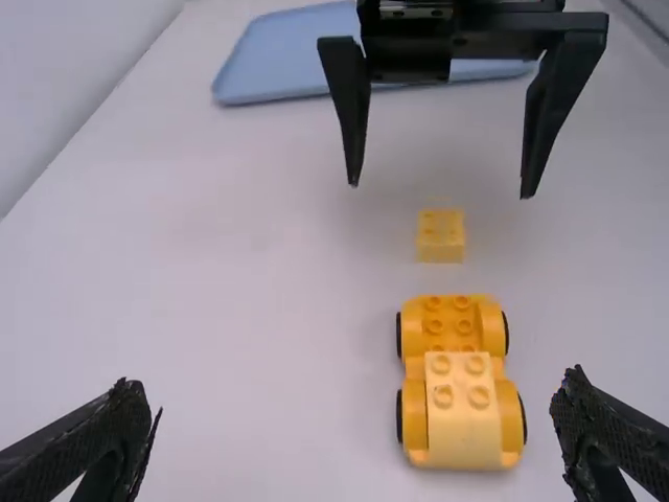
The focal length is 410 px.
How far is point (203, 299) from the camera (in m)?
0.299
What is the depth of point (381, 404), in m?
0.231
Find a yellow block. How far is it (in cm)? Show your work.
Position in the image: (440, 240)
Opposite edges: (440, 262), (441, 210)
Span in pixels = √((441 − 440)² + (262 − 210)²) = 52 px
True span ≈ 3.8 cm
Distance from the camera = focal length × true span ÷ span in pixels = 410 × 3.8 ÷ 52 = 30.0 cm
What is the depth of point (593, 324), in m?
0.243
